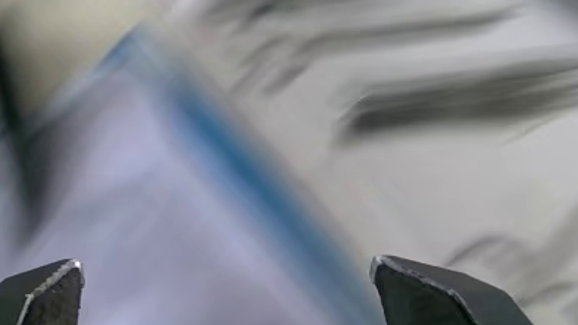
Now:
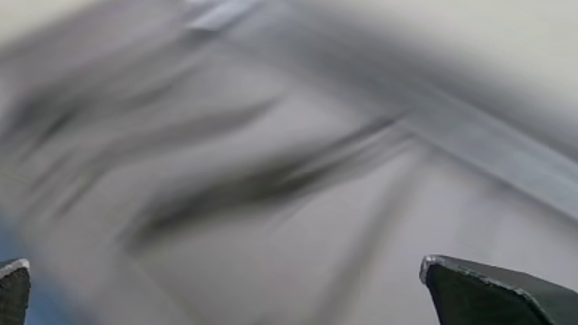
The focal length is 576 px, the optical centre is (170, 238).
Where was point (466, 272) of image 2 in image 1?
on the gripper
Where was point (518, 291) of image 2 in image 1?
on the gripper
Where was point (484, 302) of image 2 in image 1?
on the gripper
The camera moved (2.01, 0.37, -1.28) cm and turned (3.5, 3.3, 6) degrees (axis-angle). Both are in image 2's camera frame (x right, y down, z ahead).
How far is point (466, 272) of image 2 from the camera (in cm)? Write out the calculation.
Same point in image 1: it moves with the camera, so can't triangulate
Depth by eye ≈ 8.7 cm
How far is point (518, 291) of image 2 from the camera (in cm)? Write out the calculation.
Same point in image 1: it moves with the camera, so can't triangulate
Depth by eye ≈ 7.3 cm
